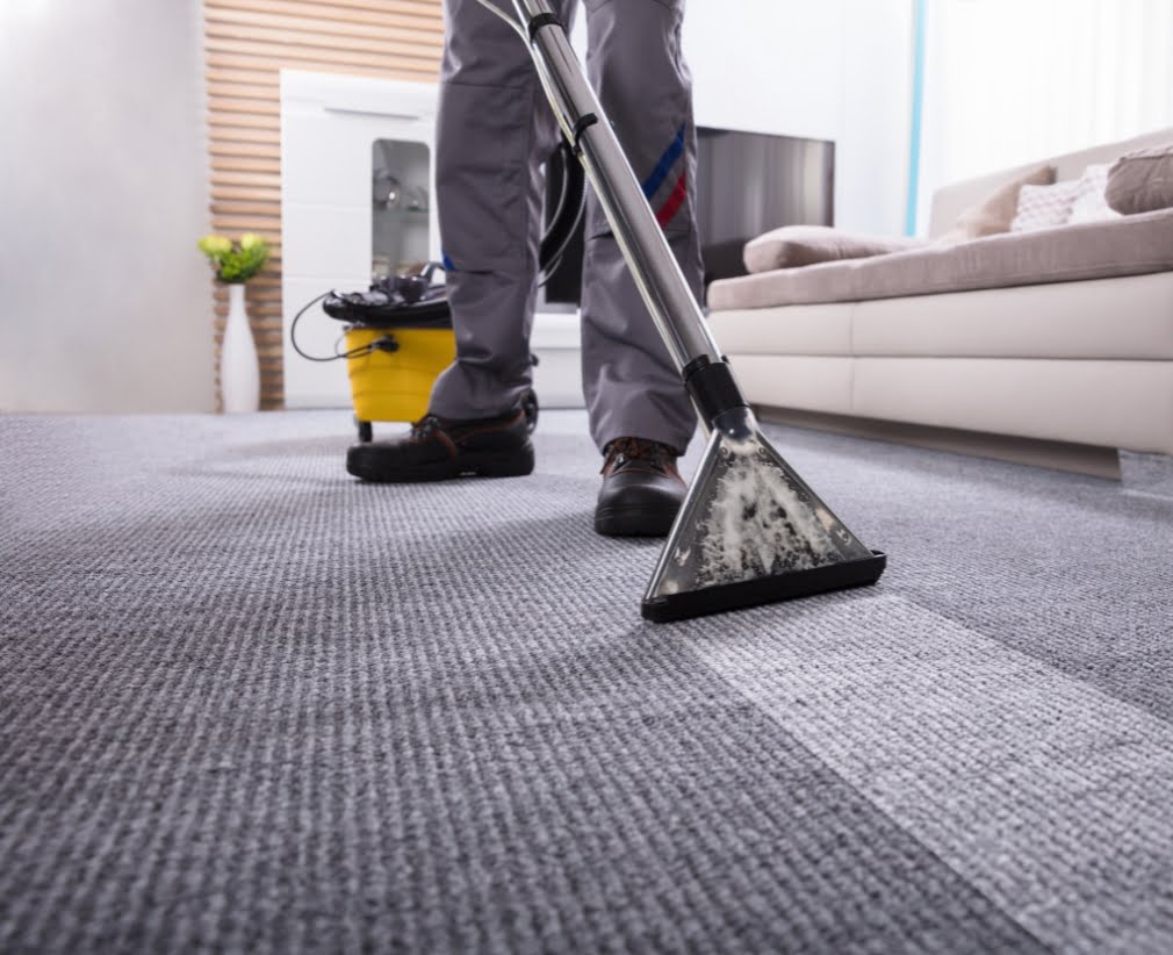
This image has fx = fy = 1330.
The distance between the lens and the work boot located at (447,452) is 2.12 metres.
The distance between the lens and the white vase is 3.92 metres.
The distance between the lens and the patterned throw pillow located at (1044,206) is 3.12 metres.
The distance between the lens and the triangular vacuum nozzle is 1.48 metres.
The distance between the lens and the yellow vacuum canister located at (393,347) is 2.60 metres.
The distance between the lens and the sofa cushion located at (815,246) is 3.14 metres.
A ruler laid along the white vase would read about 0.38 metres.
